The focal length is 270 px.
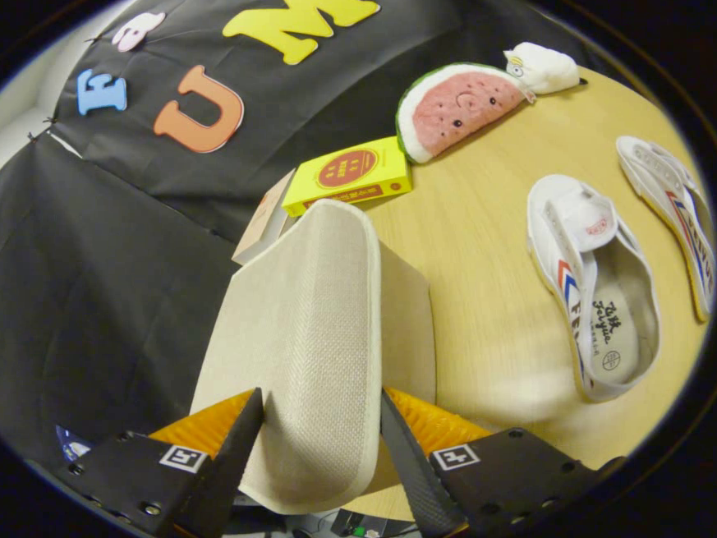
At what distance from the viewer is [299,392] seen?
0.378 ft

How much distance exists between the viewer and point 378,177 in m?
0.449

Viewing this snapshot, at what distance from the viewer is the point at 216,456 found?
0.060 m

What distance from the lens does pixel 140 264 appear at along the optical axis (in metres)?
0.711

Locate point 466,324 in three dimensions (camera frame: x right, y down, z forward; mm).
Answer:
(120, 68, 269)

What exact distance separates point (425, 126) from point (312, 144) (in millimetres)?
418

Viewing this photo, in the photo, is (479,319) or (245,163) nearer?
(479,319)

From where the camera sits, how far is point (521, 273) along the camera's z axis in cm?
25.1

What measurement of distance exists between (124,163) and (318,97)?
82.4 centimetres

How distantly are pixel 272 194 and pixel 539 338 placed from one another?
691mm

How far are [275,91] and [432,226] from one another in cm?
61.4

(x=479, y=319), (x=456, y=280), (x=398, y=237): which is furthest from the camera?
(x=398, y=237)

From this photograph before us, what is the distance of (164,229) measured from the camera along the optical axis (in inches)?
31.22

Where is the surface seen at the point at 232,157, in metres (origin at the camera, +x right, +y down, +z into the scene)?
(-0.395, -0.421, 0.715)

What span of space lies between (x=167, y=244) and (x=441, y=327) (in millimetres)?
965

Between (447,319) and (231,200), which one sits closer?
(447,319)

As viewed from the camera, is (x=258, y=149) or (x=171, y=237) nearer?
(x=258, y=149)

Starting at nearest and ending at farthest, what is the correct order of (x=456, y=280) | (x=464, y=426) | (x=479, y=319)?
(x=464, y=426)
(x=479, y=319)
(x=456, y=280)

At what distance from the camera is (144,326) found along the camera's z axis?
67.9 centimetres

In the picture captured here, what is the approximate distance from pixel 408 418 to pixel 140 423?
109.9 centimetres

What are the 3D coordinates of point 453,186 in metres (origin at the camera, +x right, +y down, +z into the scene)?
(0.161, -0.156, 0.400)

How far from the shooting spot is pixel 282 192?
0.591 metres

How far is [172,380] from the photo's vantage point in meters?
0.696
